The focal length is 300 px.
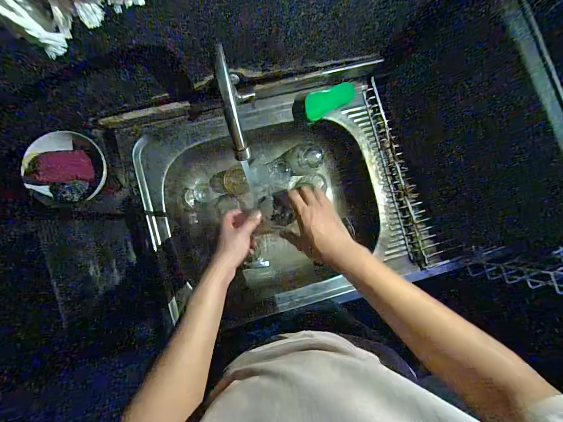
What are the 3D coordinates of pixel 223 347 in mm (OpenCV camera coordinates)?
(-122, 288, 643)

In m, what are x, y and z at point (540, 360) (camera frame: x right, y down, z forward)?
(0.477, 0.276, 0.561)

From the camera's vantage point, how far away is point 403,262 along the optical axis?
0.708 m

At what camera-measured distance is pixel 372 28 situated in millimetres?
637

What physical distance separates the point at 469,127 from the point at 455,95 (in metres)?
0.066

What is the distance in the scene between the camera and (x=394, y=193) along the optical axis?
27.35 inches

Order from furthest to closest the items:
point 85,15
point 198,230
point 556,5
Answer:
point 198,230, point 556,5, point 85,15

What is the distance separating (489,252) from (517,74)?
0.324 m

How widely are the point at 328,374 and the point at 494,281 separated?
1.567ft

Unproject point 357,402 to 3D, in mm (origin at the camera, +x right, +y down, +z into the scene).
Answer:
(69, 174, 277)

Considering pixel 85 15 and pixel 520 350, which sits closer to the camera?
pixel 85 15

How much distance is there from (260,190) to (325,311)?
1.096ft

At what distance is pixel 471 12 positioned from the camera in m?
0.500

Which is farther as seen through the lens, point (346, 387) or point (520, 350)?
point (520, 350)

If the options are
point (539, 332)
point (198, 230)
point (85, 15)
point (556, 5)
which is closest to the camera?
point (85, 15)

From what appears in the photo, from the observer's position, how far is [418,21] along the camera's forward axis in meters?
0.576

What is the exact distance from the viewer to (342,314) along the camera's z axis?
63.5 centimetres

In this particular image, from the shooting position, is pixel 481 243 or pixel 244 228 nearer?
pixel 244 228

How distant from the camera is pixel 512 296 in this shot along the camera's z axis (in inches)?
23.19

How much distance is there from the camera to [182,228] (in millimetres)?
745

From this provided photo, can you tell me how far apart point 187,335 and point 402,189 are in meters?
0.533

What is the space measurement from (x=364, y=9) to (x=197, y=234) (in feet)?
2.057

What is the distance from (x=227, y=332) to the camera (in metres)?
0.656
